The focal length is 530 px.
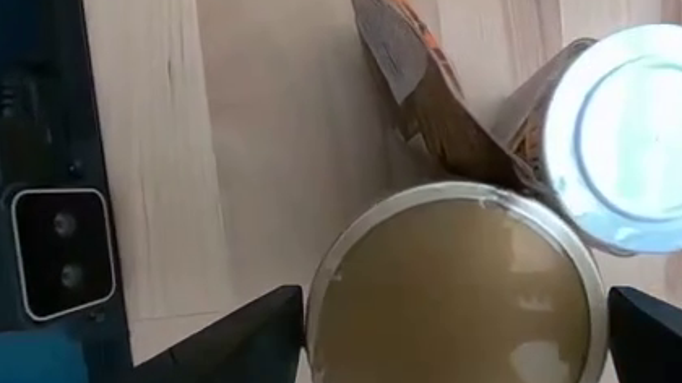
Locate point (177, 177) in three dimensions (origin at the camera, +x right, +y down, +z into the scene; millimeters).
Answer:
(-64, -5, 219)

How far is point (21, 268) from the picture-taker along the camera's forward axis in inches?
6.83

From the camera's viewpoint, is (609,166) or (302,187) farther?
(302,187)

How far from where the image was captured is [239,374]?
7.4 centimetres

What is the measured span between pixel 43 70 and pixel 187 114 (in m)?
0.06

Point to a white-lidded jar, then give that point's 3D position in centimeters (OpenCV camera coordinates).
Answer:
[648, 137], at (5.9, -1.1, 9.4)

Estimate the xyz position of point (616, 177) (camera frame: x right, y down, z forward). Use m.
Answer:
(0.052, -0.003, 0.095)

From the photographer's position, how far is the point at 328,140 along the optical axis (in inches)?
8.29

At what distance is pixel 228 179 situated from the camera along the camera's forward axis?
0.22 metres

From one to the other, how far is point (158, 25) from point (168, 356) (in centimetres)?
17.4

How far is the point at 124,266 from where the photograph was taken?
0.22m

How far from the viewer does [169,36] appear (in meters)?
0.22

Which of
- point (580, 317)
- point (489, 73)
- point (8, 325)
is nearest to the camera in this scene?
point (580, 317)

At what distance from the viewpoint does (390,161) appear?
20.8 cm

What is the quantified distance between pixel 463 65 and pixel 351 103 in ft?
0.15

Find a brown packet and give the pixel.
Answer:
(413, 75)

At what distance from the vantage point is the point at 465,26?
20.3 cm

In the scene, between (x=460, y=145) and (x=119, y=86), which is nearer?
(x=460, y=145)

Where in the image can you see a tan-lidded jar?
(452,327)

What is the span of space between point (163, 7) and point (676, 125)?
0.19 m
